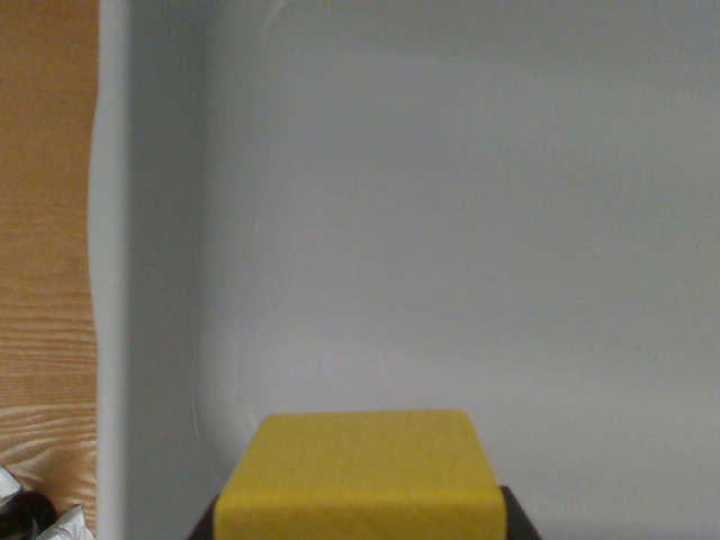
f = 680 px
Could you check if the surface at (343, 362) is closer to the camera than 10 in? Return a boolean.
false
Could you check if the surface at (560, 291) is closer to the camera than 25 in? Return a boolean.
true
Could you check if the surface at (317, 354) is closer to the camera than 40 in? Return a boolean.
true
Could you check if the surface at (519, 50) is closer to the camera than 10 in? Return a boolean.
false
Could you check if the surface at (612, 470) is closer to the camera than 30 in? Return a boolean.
true
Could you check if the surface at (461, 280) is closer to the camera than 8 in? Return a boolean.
false
